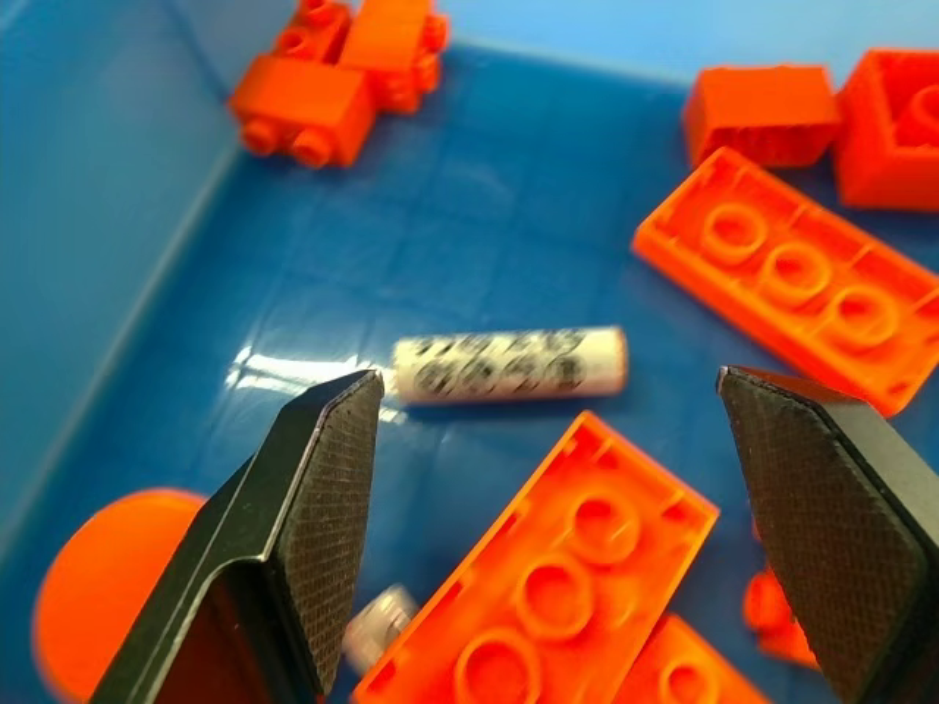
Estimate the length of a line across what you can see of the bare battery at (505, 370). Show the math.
True size ≈ 1.6 cm
Opposite edges: (504, 331), (507, 400)
Size in the image = √((507 − 504)² + (400 − 331)²) = 69 px
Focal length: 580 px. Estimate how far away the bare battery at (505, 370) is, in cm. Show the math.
Distance from the camera = focal length × true size / size in the image = 580 × 1.6 / 69 = 13.4 cm
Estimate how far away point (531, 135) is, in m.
0.172
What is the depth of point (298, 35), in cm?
16.7
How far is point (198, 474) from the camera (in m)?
0.135
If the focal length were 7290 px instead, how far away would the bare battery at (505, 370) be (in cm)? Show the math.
Distance from the camera = focal length × true size / size in the image = 7290 × 1.6 / 69 = 169.0 cm
